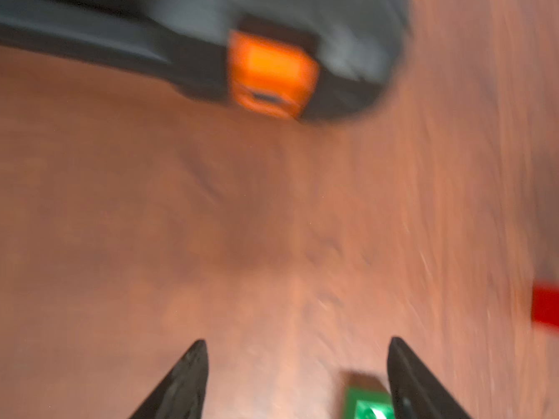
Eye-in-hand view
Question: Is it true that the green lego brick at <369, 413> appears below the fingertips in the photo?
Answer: Yes.

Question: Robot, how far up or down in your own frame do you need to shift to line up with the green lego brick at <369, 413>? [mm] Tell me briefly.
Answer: Target offset 111 mm down.

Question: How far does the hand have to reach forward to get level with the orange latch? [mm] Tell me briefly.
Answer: 90 mm from the fingertips.

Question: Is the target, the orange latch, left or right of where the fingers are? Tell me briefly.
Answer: From what I can see, left.

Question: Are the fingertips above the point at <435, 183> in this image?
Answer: No.

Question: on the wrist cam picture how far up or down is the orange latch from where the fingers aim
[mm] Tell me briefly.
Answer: Target offset 74 mm up.

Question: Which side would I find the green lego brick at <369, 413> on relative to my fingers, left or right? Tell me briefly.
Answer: Easy: right.

